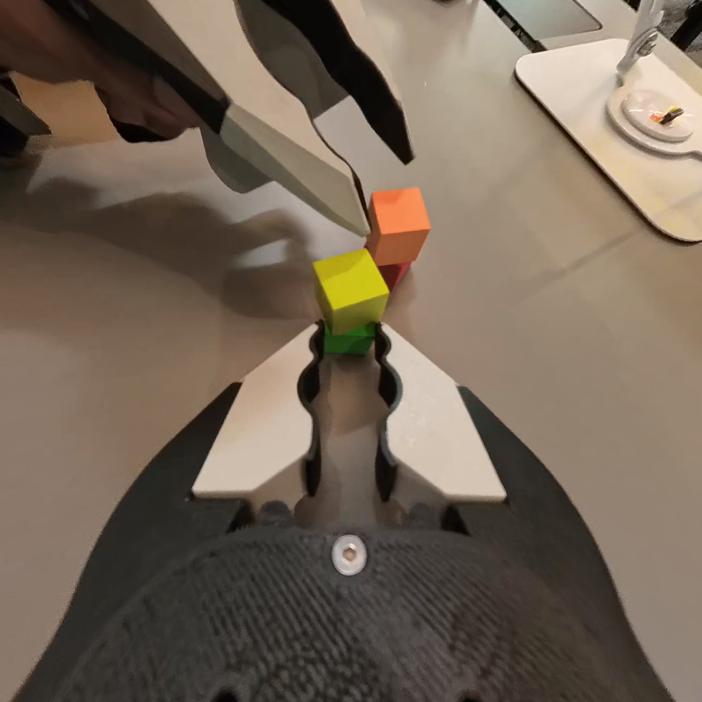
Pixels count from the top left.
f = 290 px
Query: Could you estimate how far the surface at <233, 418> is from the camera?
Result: 0.081 meters.
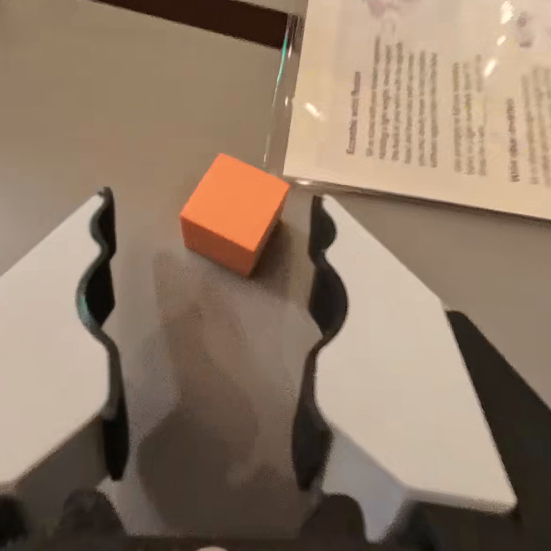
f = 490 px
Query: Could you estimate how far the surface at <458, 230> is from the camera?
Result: 0.183 meters.
